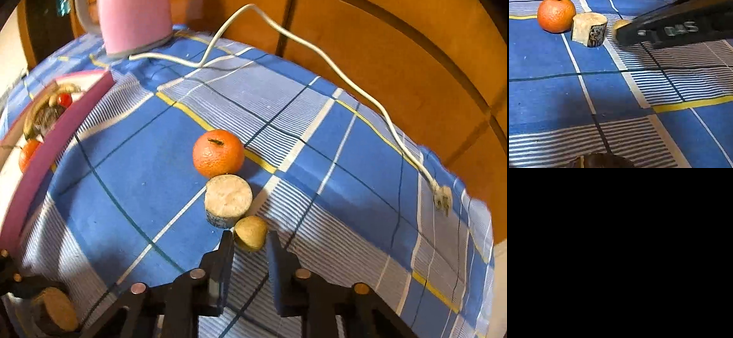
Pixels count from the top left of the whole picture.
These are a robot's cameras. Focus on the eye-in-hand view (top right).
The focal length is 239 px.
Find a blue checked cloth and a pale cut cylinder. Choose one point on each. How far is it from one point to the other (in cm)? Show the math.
Blue checked cloth: pixel (523, 89), depth ≈ 16.3 cm
Pale cut cylinder: pixel (588, 29), depth ≈ 20.0 cm
Gap across the image ≈ 7.3 cm
Depth gap = 20.0 − 16.3 = 3.7 cm
Total distance = √(gap across the image² + depth gap²) = √(7.3² + 3.7²) = 8.2 cm
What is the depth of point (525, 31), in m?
0.215
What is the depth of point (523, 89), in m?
0.163
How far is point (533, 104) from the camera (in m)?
0.155
